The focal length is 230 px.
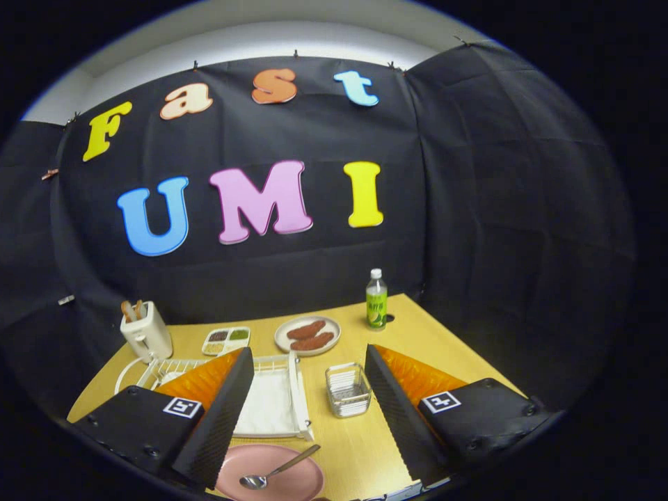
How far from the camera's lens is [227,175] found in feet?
2.353

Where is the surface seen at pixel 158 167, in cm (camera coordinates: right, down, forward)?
(-64.7, -37.8, 62.0)

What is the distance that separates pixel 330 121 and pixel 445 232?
29.08 inches

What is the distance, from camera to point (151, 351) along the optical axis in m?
0.453

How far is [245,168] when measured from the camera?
2.402 feet

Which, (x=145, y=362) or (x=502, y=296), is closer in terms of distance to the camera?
(x=145, y=362)

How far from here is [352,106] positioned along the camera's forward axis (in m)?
0.796

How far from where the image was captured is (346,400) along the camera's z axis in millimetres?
301

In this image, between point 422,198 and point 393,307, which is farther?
point 422,198

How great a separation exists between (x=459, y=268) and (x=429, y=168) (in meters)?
0.540

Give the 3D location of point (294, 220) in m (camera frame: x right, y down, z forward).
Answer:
(-0.143, -0.126, 0.826)

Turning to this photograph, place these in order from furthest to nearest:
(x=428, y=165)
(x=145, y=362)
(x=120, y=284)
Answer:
(x=428, y=165)
(x=120, y=284)
(x=145, y=362)

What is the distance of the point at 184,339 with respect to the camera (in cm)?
63.0

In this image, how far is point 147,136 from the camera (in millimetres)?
562

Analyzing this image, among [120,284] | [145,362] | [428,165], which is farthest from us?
[428,165]

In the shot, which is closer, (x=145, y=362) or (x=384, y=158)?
(x=145, y=362)

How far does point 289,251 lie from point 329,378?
564 mm

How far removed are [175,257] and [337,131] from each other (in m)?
0.851

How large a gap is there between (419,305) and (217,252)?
3.388 feet

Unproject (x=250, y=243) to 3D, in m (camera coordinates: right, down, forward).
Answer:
(-0.302, -0.033, 0.793)

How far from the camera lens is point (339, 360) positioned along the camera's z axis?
526 mm

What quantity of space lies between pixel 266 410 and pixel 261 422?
3.7 centimetres

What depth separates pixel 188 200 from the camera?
2.259ft
